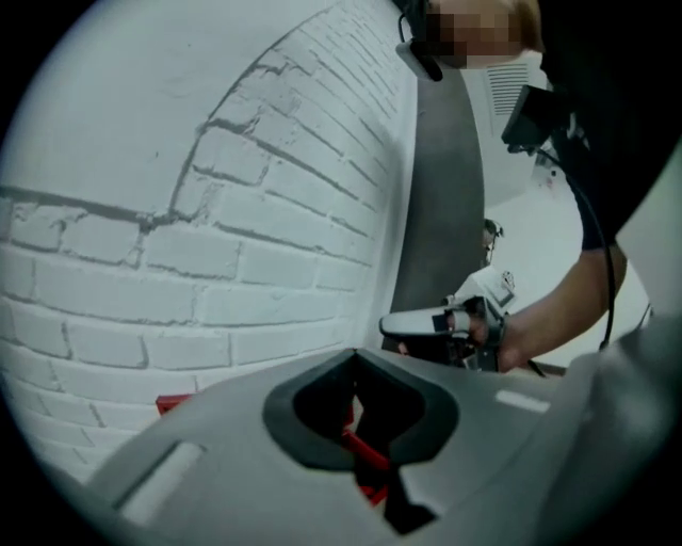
white brick wall pixel: (214, 214)
